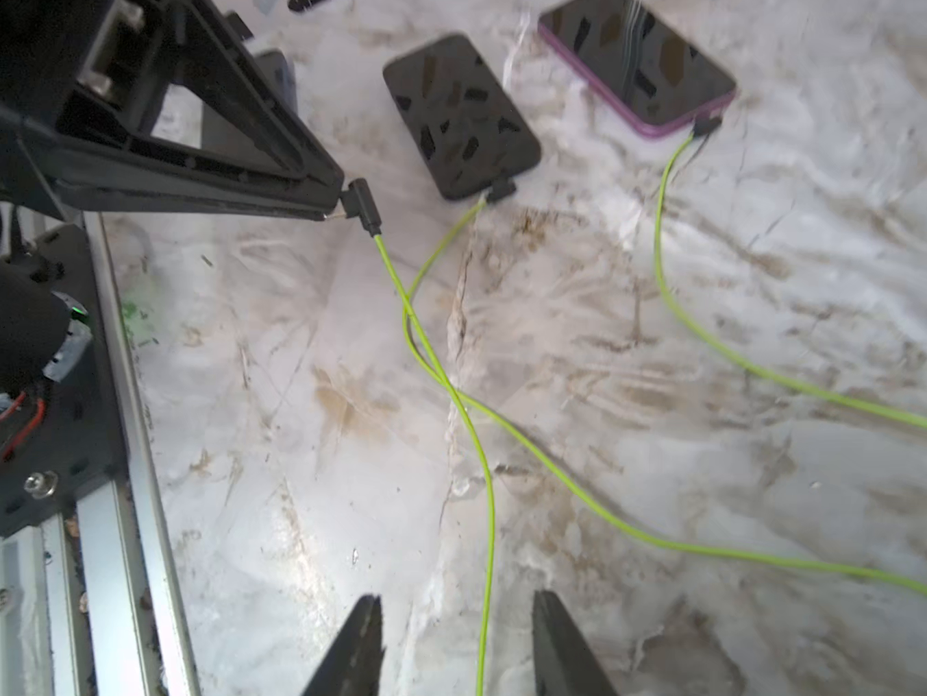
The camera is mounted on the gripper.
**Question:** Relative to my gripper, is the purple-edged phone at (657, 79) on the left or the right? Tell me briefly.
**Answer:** The purple-edged phone at (657, 79)? right.

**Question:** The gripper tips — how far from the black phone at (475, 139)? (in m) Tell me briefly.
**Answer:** My estimate: 0.283 m.

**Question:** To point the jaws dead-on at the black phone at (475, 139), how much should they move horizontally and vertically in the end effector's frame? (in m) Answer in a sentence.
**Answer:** Move the gripper 0.008 m to the right and 0.070 m up.

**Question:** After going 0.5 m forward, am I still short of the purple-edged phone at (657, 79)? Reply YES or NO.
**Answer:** NO

